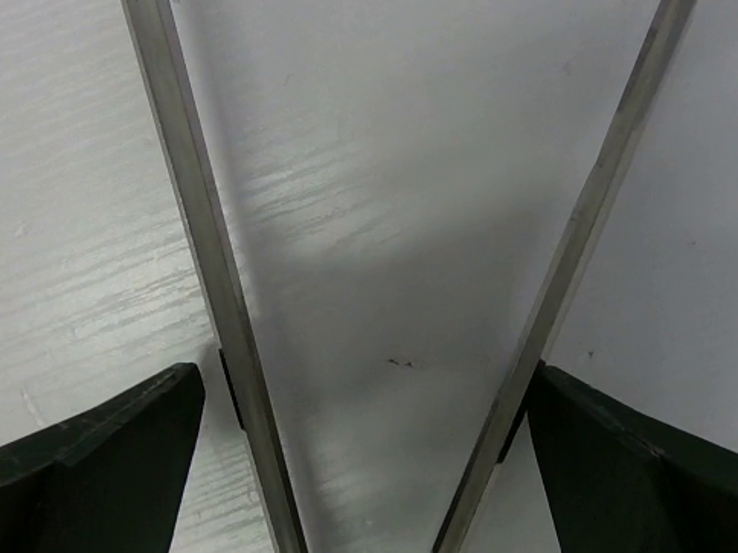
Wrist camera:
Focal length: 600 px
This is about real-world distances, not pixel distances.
A straight line from pixel column 427, row 61 to pixel column 302, row 514 would be 0.12 metres long.
In this image, the depth of pixel column 302, row 514 is roughly 0.16 metres.
The camera's distance to pixel column 101, row 241 comes out to 0.15 metres.
The camera depth at pixel column 703, row 156 is 0.14 metres.
The camera depth at pixel column 63, row 110 is 0.15 metres.
Pixel column 275, row 175 lies at a distance from pixel column 101, row 241 of about 0.05 metres.
